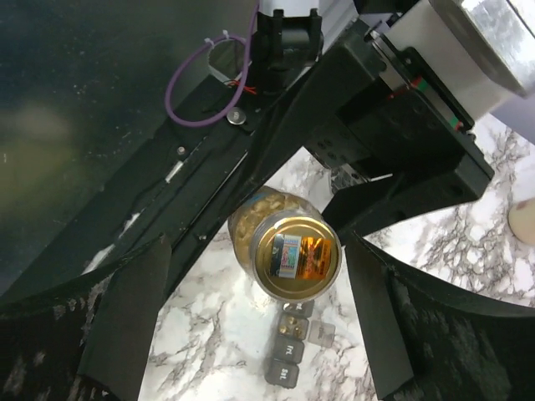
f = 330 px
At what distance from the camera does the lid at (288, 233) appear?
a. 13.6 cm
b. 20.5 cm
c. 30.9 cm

a

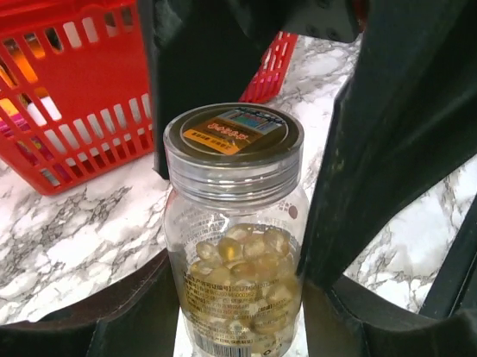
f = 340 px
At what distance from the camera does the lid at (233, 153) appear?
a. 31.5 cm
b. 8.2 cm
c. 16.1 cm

b

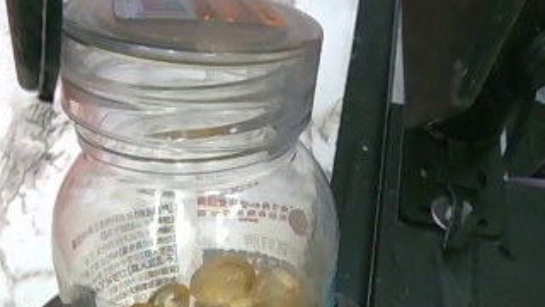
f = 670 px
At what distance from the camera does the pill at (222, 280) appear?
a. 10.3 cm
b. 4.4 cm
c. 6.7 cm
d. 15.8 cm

a

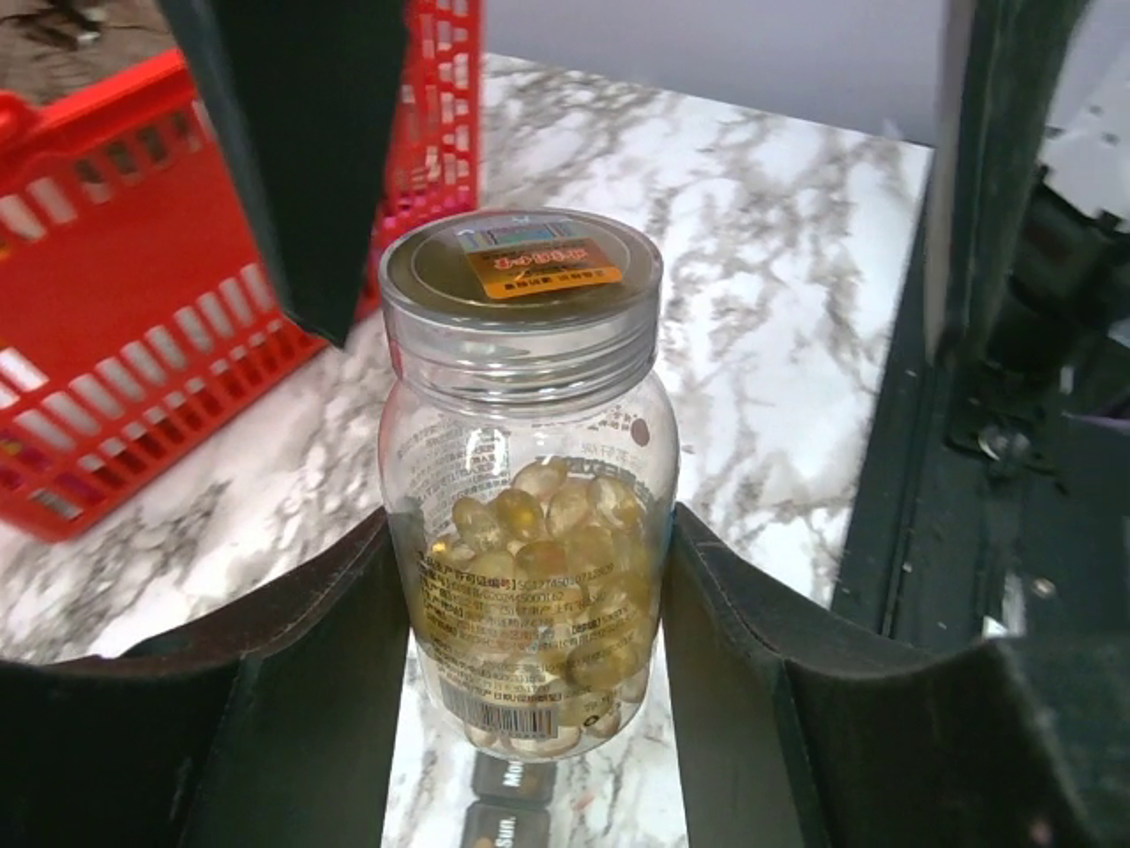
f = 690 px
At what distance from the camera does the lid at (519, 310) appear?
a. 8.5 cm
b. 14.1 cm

a

